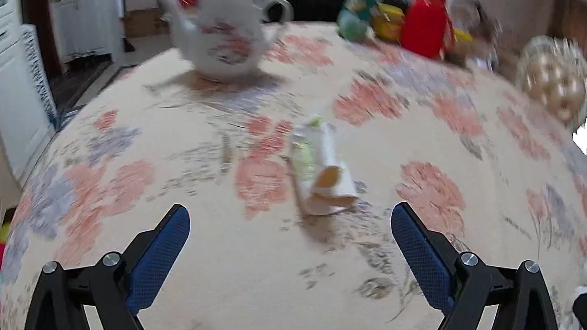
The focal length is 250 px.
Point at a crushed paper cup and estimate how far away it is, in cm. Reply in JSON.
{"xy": [324, 180], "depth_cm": 18.0}
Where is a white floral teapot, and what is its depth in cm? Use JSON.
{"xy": [224, 42], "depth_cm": 32.7}
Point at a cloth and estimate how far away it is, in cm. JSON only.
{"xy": [274, 300], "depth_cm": 14.6}
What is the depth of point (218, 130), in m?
0.286
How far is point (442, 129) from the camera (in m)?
0.342
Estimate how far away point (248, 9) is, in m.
0.328
